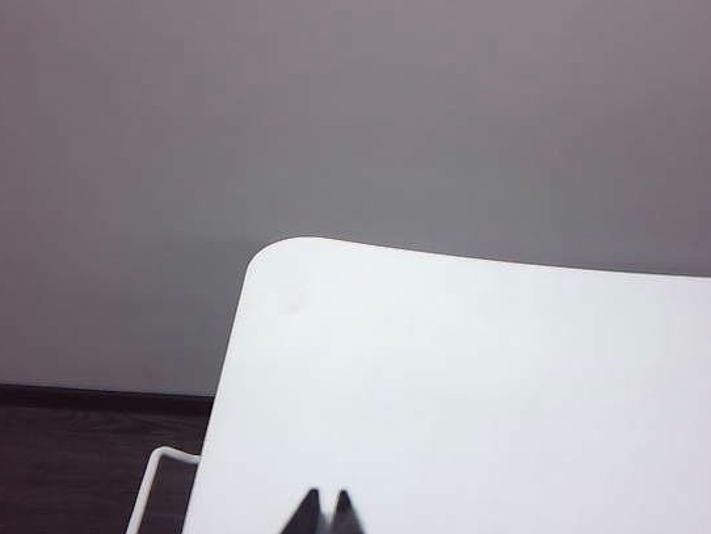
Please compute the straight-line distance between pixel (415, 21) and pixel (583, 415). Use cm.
48.7 cm
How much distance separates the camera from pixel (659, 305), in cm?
44.3 cm
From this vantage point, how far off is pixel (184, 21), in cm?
69.3 cm
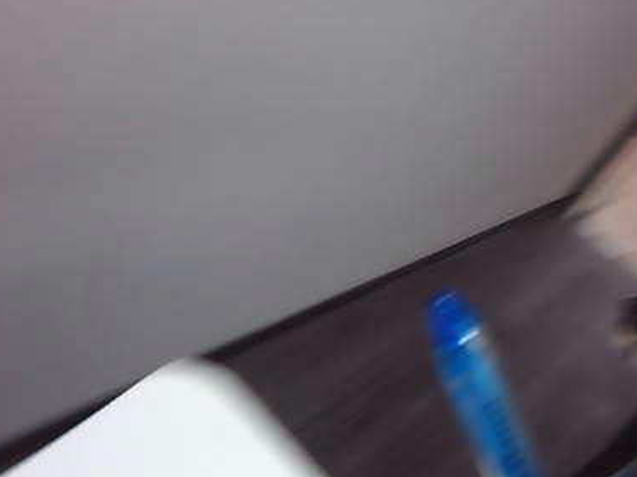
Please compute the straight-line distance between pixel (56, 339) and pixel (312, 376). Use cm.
53.9 cm
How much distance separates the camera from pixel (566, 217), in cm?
251.4 cm
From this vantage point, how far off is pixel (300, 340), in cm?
150.5 cm
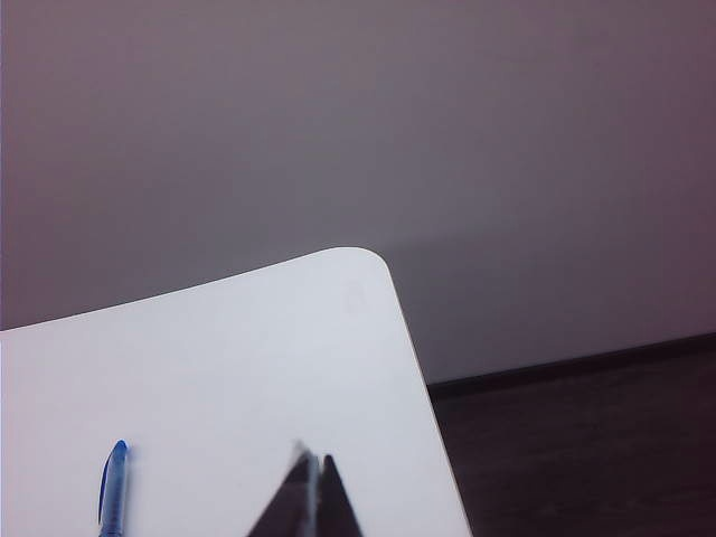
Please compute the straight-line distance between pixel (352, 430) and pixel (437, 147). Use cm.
49.1 cm
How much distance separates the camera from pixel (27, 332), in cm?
45.4 cm
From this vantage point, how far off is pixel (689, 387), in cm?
105.2 cm
